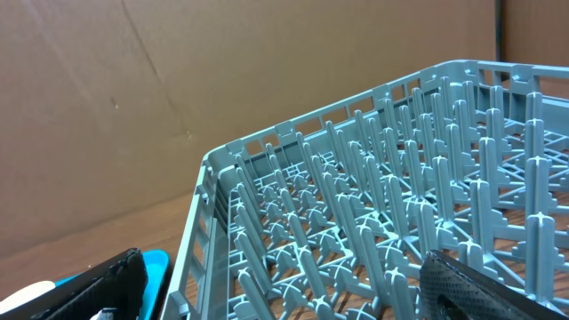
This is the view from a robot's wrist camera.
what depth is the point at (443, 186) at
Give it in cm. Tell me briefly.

Close to 30.6 cm.

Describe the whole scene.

A pale blue-grey plastic dish rack with rows of upright prongs stands empty on a brown surface. A bright blue object and a white item are partly visible at the lower left, and a plain tan surface fills the background. Two dark gripper fingers show at the bottom of the view.

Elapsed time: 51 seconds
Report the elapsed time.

The elapsed time is 51 seconds.

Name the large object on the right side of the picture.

A plastic dish rack

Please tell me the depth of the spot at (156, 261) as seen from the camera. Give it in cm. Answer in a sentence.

The camera is 43.1 cm from the spot at (156, 261).

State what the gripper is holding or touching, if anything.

The gripper doesn't appear to be holding anything.

